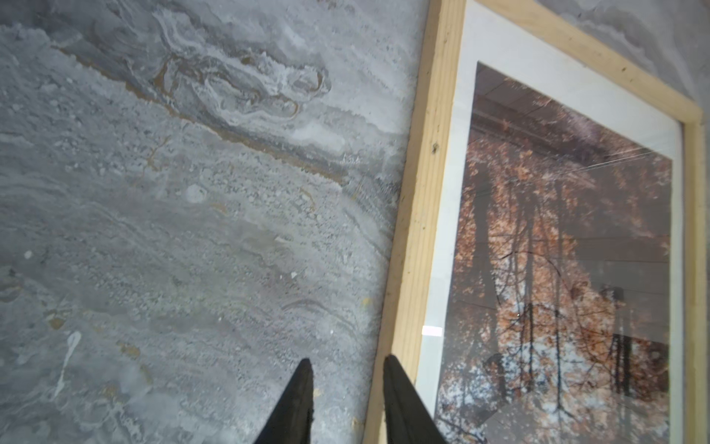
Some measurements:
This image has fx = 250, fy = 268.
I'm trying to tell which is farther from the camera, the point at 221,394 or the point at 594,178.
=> point at 594,178
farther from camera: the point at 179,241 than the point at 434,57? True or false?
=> false
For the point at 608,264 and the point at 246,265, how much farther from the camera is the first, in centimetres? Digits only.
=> 7.4
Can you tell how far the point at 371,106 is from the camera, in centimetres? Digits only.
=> 17.8
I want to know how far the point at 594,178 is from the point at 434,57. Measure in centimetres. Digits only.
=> 18.4
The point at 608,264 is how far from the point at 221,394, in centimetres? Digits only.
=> 31.9
